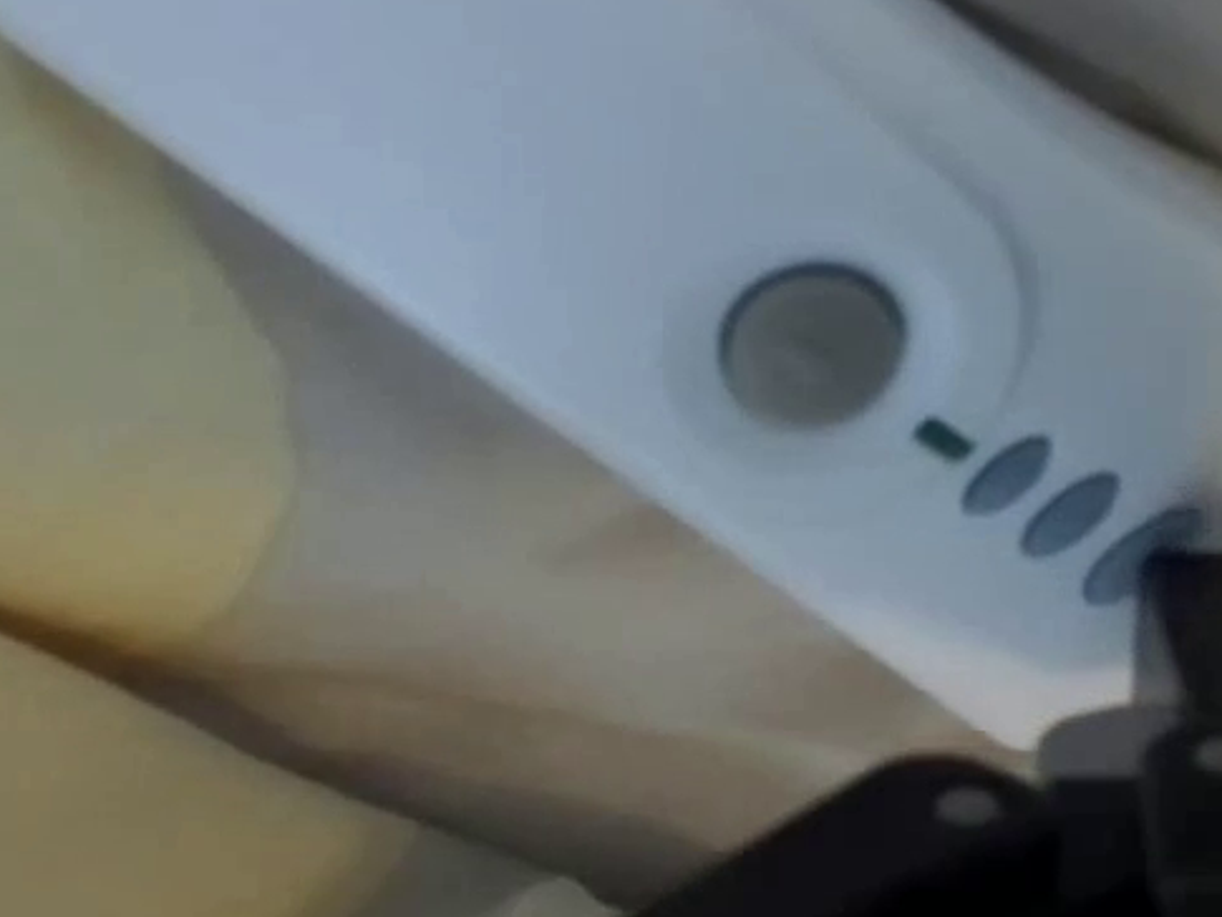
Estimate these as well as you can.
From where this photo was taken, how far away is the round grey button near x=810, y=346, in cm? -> Roughly 14.8 centimetres.
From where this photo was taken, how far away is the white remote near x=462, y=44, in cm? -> Roughly 13.2 centimetres.
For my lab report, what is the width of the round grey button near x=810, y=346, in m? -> Roughly 0.015 metres.
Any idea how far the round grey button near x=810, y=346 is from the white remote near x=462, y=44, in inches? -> Roughly 1.4 inches.
